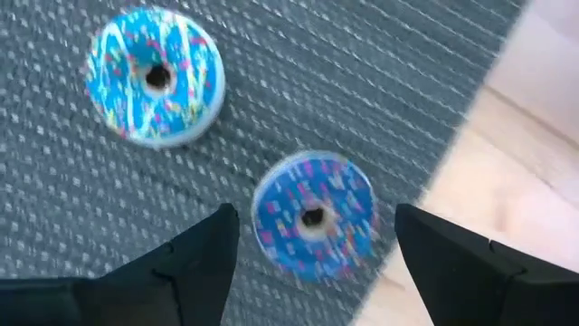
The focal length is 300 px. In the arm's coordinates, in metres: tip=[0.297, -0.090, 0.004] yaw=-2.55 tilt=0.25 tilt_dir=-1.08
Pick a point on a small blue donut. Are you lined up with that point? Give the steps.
Small blue donut: pixel (156, 73)
Where the gripper would land: (321, 213)
Error right in the image ≈ -0.061 m
Error up in the image ≈ 0.052 m
Image right, in the arm's axes = (cos(yaw), sin(yaw)) = (cos(-2.55), sin(-2.55)) = (-0.830, -0.558)
Image up, in the arm's axes = (-sin(yaw), cos(yaw)) = (0.558, -0.830)
Move = error right · image right + error up · image up = -0.061 · (-0.830, -0.558) + 0.052 · (0.558, -0.830) = (0.080, -0.009) m
Goal = tip + move = (0.297, -0.090) + (0.080, -0.009) = (0.377, -0.099) m
Distance to move = √(0.080² + (-0.009)²) = 0.081 m
Lined up (within 0.02 m)? 0.081 ≥ 0.02, so no
